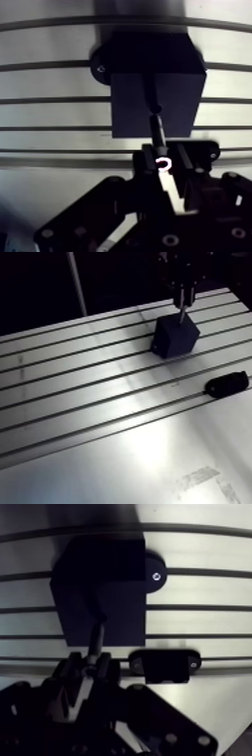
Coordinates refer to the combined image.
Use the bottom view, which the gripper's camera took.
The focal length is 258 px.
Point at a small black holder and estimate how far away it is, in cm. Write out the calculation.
Position in the image: (165, 665)
Edge pixels: (129, 666), (199, 666)
Size in pixels = 199 - 129 = 70 px
Physical size ≈ 10.2 cm
Distance from the camera = focal length × physical size / size in pixels = 258 × 10.2 / 70 = 37.6 cm
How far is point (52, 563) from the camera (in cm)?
24.9
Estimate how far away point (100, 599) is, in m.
0.198
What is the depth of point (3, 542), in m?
0.227
